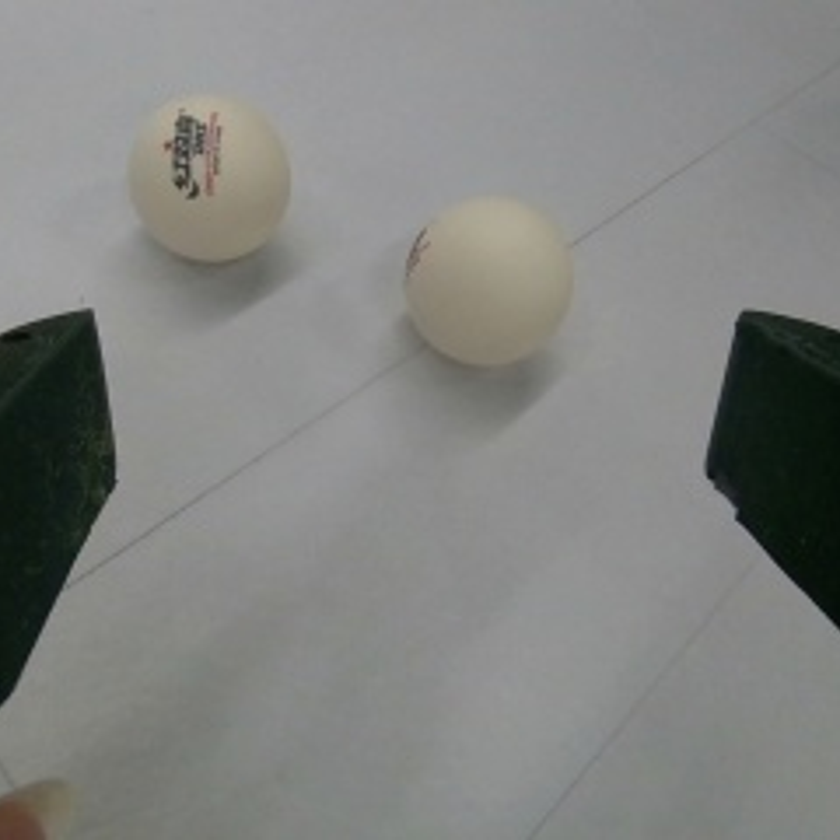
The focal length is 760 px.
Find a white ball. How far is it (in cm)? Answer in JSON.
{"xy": [208, 162], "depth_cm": 17.0}
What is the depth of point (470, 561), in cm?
16.5
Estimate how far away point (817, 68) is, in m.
0.309
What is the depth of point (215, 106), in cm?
17.4
